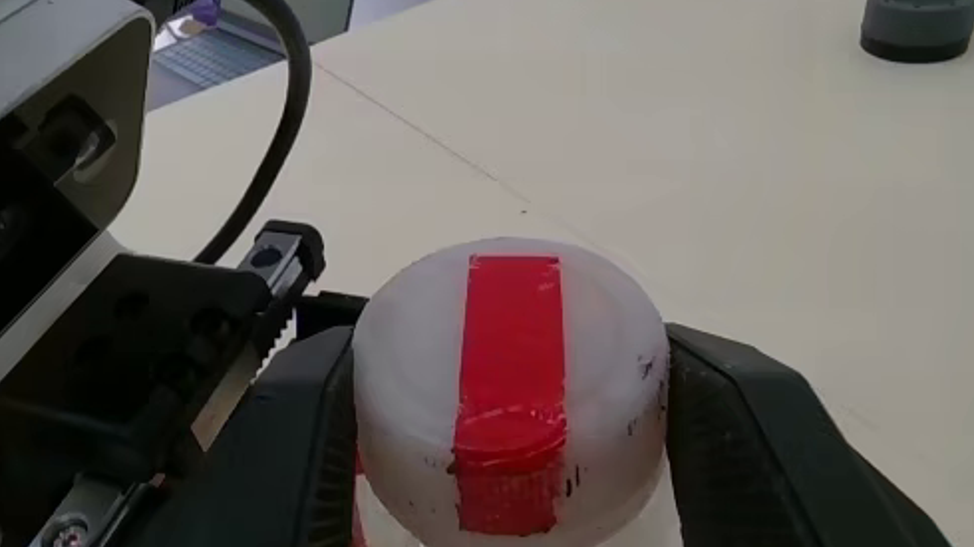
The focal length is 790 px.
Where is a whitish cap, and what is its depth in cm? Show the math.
Location: (509, 396)
Edge pixels: (356, 401), (664, 401)
Size in pixels = 664 - 356 = 308 px
Actual size ≈ 3.4 cm
Distance from the camera = focal length × actual size / size in pixels = 790 × 3.4 / 308 = 8.7 cm
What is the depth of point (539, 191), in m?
0.47
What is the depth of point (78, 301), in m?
0.14
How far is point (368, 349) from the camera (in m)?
0.09
